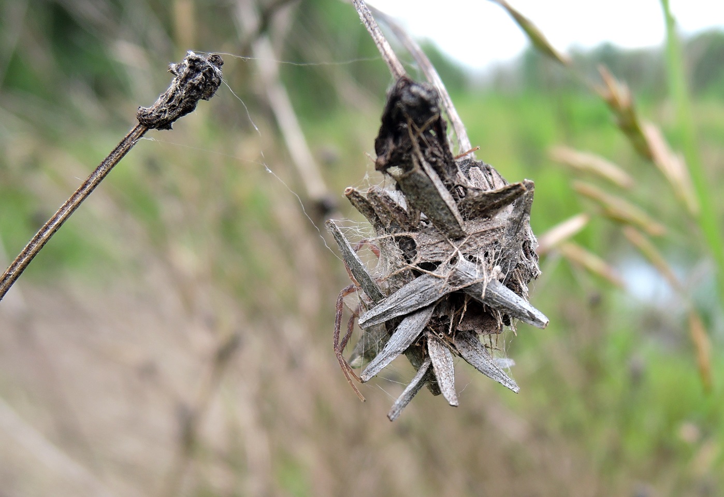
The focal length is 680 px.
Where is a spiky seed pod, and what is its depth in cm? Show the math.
Pixel: (437, 251)
Edges: (425, 85), (452, 404)
Apparent size = sqrt((452 - 425)**2 + (404 - 85)**2) = 320 px
True size ~ 3.0 cm
Depth = focal length * true size / apparent size = 680 * 3.0 / 320 = 6.4 cm
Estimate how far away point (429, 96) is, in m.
0.06
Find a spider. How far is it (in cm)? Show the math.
Pixel: (351, 320)
Edges: (356, 243), (357, 395)
Apparent size = sqrt((357 - 356)**2 + (395 - 243)**2) = 152 px
True size ~ 1.6 cm
Depth = focal length * true size / apparent size = 680 * 1.6 / 152 = 7.2 cm
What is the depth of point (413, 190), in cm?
5.9
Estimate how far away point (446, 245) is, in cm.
6.4
